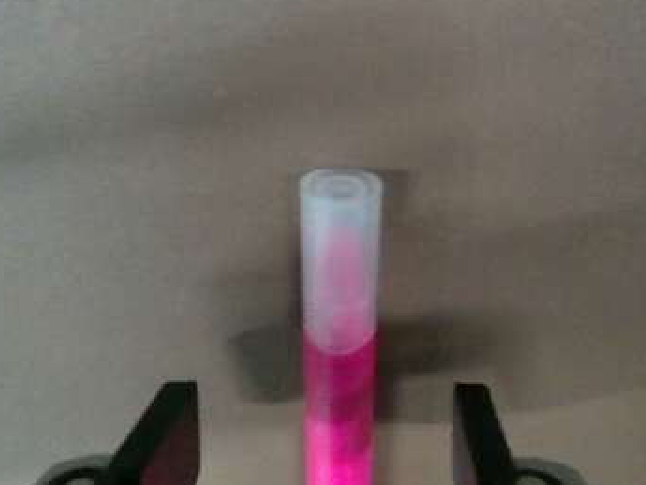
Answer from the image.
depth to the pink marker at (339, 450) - 6.6 in
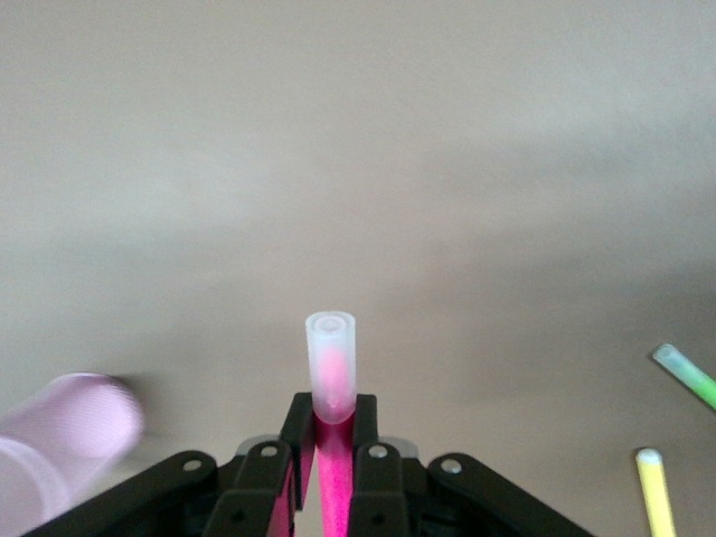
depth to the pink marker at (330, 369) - 5.6 in
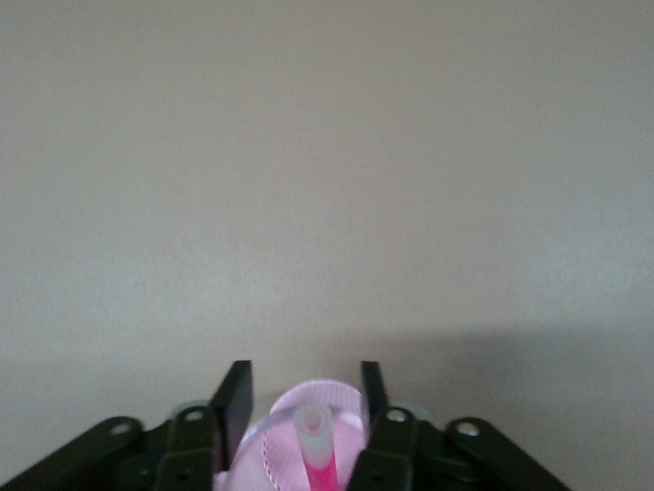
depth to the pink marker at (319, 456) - 5.8 in
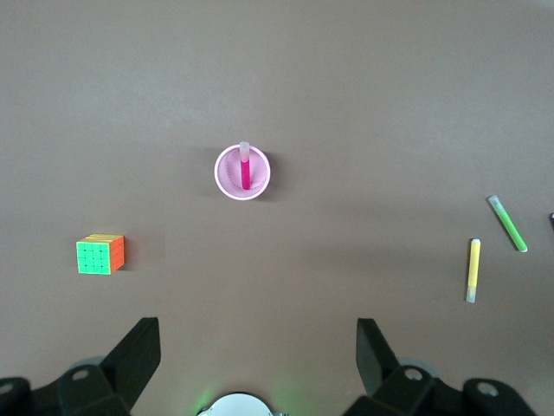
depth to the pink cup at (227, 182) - 23.3 in
